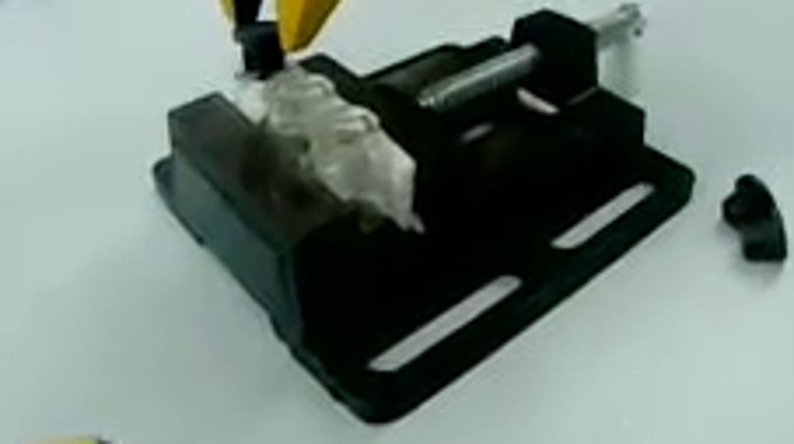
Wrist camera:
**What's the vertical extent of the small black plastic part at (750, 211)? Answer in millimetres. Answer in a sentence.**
As it sits, the small black plastic part at (750, 211) is 15 mm tall.

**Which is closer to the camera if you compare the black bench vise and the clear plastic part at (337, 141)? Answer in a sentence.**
Of the two, the black bench vise and the clear plastic part at (337, 141), the one nearest the camera is the clear plastic part.

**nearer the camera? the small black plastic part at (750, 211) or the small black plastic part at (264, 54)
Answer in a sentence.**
Weighing the small black plastic part at (750, 211) against the small black plastic part at (264, 54) for camera distance, the nearer is the small black plastic part at (264, 54).

